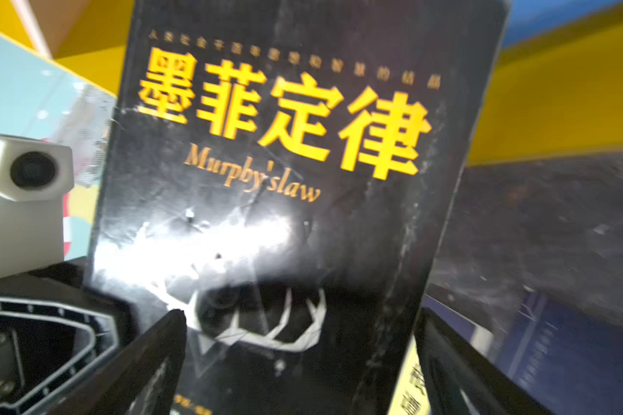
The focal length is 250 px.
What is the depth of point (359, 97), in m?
0.087
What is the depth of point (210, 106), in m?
0.098
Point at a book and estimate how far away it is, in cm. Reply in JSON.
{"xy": [300, 92], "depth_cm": 9.1}
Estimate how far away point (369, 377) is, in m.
0.090
